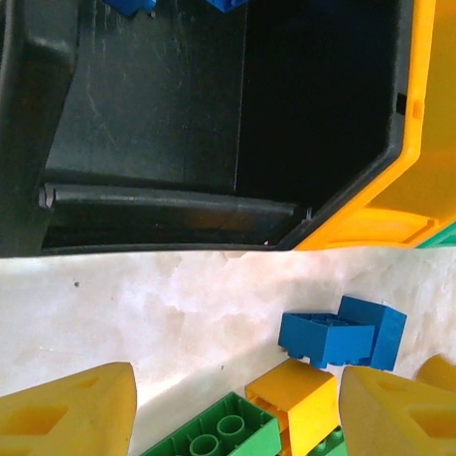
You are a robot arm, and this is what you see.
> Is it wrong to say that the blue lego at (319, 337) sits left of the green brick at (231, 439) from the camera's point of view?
Yes
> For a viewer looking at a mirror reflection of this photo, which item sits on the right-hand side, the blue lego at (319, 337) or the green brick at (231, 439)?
The green brick
